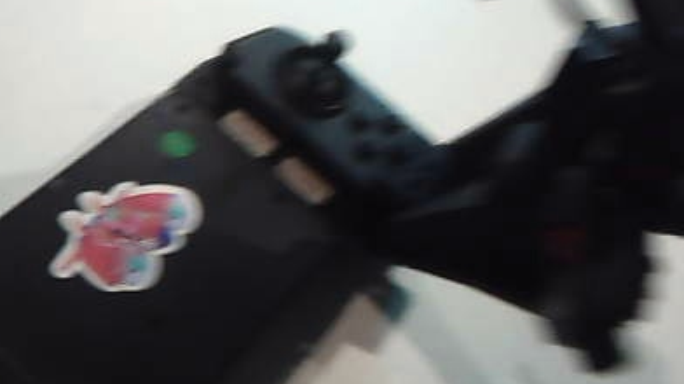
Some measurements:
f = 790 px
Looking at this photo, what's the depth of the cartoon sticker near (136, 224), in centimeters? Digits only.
24.4
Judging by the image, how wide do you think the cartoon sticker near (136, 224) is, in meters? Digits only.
0.038
